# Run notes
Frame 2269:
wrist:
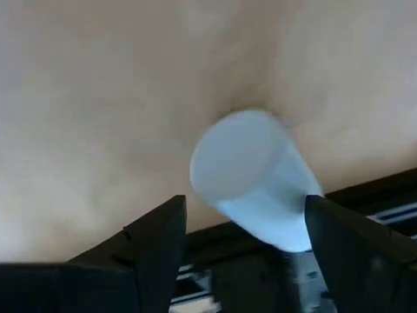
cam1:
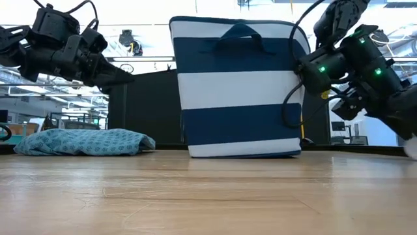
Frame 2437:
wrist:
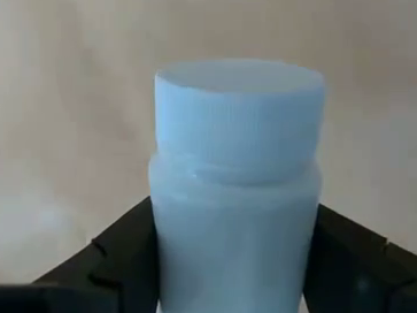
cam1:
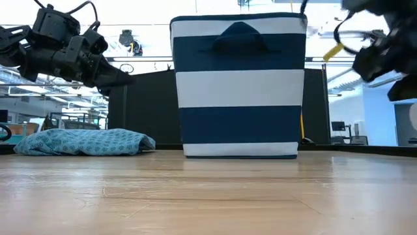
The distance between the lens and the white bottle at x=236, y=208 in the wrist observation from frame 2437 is 7.2 cm.
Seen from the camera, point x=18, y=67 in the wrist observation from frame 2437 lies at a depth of 16.7 cm.
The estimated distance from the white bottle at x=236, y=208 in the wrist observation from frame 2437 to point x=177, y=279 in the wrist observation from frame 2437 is 2.4 cm.
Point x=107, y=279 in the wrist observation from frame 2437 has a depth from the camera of 6.0 cm.
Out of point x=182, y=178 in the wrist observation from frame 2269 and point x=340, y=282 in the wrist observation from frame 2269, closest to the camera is point x=340, y=282 in the wrist observation from frame 2269.
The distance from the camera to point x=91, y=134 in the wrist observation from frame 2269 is 10.3 cm.
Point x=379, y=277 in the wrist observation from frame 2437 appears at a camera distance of 6.3 cm.
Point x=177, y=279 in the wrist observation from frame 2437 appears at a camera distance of 8.3 cm.
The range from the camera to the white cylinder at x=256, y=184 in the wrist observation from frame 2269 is 9.4 cm.
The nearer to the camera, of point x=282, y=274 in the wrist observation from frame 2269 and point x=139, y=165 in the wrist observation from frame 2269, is point x=139, y=165 in the wrist observation from frame 2269.
